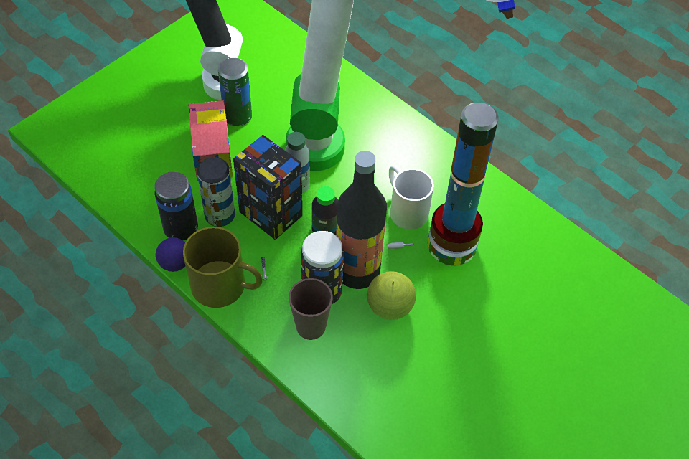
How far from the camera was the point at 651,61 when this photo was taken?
9.538 ft

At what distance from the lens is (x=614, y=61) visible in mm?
2904

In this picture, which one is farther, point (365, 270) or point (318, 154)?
point (318, 154)

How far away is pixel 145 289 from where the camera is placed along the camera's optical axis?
241.7cm

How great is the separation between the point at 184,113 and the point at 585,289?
79.5 cm

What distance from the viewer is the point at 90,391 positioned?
2257 mm

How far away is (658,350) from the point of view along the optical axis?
5.022 ft

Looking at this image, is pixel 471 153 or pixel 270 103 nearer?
pixel 471 153

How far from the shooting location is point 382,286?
150.4cm

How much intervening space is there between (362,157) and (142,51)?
2.346 feet

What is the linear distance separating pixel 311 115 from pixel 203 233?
27.2 cm

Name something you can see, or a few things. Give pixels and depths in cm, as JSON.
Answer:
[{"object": "mug", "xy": [214, 258], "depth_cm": 159.2}]

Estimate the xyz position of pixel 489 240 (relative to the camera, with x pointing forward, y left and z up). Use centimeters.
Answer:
(164.2, -25.1, -1.9)

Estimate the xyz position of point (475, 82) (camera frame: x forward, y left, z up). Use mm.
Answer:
(2842, -391, 441)

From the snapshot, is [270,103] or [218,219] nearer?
[218,219]

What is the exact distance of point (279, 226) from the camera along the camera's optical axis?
1.61 meters

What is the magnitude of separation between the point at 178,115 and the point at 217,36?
18.1 cm

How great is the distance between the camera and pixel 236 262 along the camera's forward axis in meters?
1.49
